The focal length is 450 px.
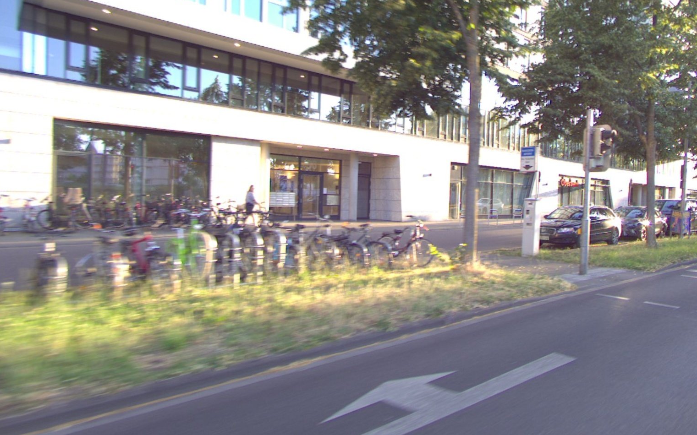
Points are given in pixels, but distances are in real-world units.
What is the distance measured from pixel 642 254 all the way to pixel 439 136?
16.6 m

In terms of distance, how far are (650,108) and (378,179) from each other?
47.8 feet

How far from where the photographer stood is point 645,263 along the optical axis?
1090 centimetres

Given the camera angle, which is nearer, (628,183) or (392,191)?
(392,191)

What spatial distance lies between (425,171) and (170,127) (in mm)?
14469

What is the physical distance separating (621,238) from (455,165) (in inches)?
508

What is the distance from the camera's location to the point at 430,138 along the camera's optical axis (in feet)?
87.6

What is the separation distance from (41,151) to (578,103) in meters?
17.2

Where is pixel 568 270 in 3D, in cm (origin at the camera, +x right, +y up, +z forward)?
(483, -113, 993)

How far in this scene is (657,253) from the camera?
1191cm

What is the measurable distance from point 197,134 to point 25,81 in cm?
584

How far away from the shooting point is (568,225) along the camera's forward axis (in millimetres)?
14786

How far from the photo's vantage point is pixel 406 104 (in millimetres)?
10080

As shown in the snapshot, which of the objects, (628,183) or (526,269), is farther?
(628,183)

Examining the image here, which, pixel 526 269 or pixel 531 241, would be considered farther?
pixel 531 241

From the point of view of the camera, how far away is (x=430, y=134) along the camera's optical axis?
88.8ft

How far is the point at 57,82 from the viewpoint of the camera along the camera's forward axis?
15.2 metres

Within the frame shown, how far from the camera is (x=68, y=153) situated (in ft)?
52.3

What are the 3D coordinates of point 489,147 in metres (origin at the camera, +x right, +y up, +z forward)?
(9.49, 4.55, 30.29)

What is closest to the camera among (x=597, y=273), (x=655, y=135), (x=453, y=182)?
(x=597, y=273)

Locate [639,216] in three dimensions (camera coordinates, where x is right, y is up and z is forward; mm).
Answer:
(12340, 59, 19029)

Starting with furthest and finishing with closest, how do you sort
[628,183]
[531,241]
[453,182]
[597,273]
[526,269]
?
[628,183] > [453,182] > [531,241] > [597,273] > [526,269]

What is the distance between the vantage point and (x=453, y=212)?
3104cm
